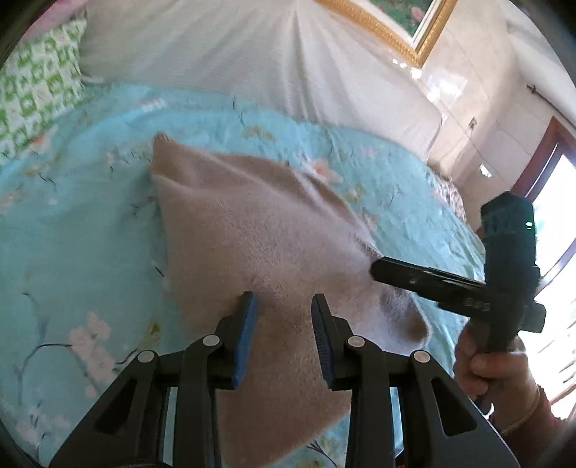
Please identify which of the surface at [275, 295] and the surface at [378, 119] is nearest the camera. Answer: The surface at [275, 295], by the look of it.
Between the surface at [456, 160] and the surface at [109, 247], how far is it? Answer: That's roughly 214.5 centimetres.
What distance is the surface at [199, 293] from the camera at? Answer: It's roughly 14.0 centimetres from the lens.
